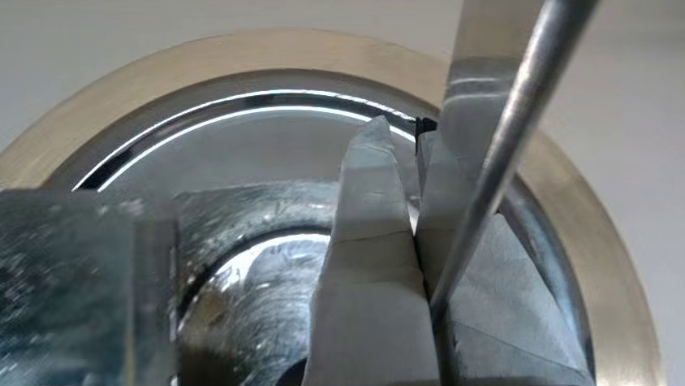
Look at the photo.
Can you tell how far point <664, 352> is from the camera?
A) 7.7cm
B) 21.8cm
C) 13.0cm
D) 36.7cm

B

Please tell me the depth of point <109, 134> as seen from the camera.
A) 23.1cm
B) 12.2cm

A

Between point <267, 23> and point <631, 353>, which is at greater depth?
A) point <631, 353>
B) point <267, 23>

B

i need the depth for point <342, 121>
A) 35.2cm
B) 24.1cm

B

Tell me how far into the scene point <273, 2> sits, measured from the camera.
A) 8.4cm
B) 18.0cm
C) 26.5cm
D) 12.3cm

C

Report the depth value at point <211, 88>.
A) 73.4cm
B) 42.1cm
C) 24.1cm

C

